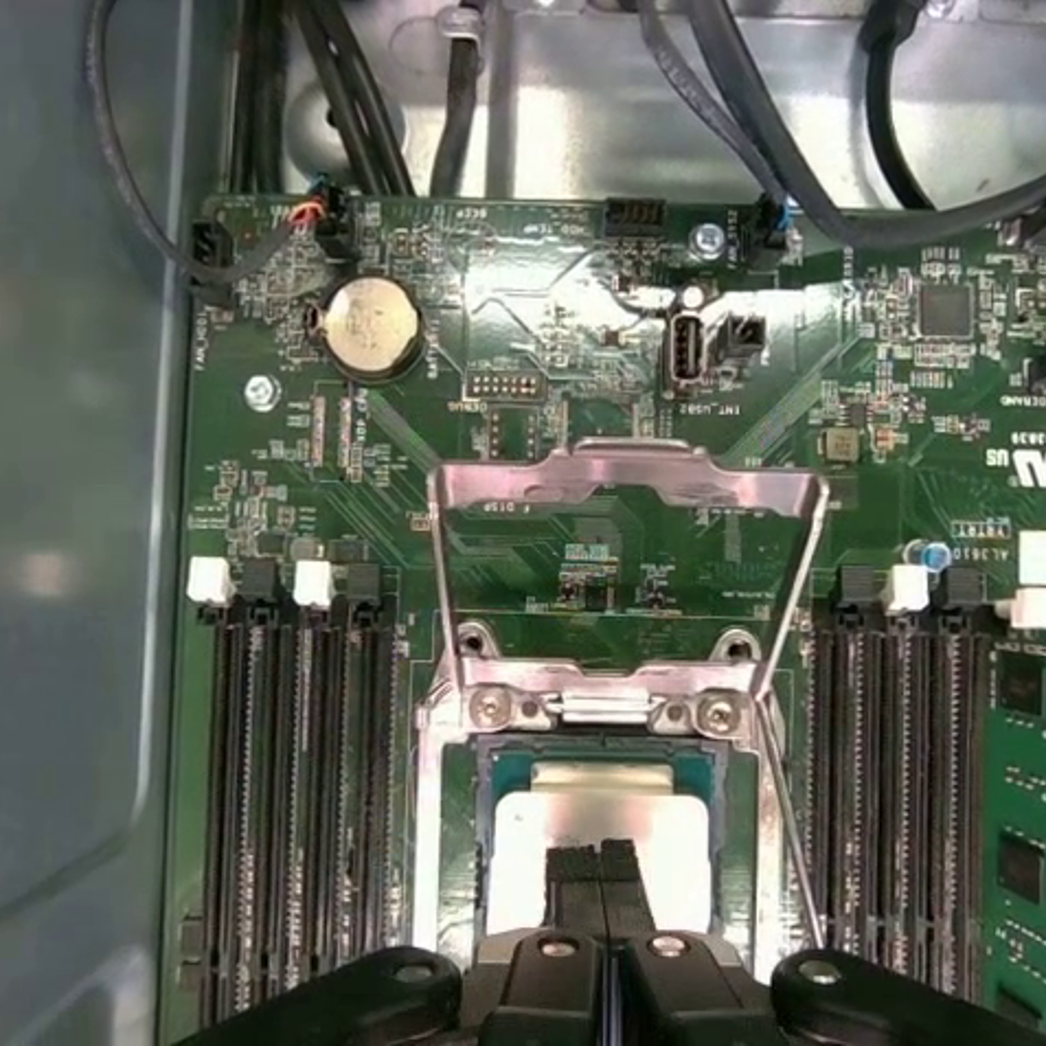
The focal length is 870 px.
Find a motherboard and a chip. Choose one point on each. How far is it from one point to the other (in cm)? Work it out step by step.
Motherboard: pixel (911, 733), depth ~ 17.8 cm
Chip: pixel (1018, 858), depth ~ 16.3 cm
Offset in the image plane ~ 2.5 cm
Depth offset = 17.8 - 16.3 = 1.5 cm
Total distance = sqrt(offset in the image plane**2 + depth offset**2) = sqrt(2.5**2 + 1.5**2) = 2.9 cm
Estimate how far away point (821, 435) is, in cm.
18.5
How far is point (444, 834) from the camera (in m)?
0.179
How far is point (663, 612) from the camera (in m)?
0.183
